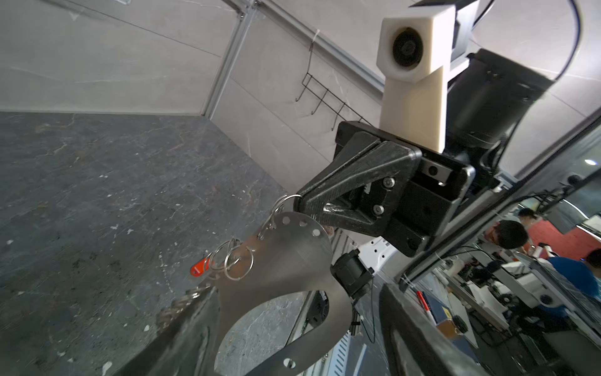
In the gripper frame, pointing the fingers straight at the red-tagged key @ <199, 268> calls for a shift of 196 millimeters to the left and 247 millimeters down.
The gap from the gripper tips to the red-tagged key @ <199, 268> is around 394 millimeters.
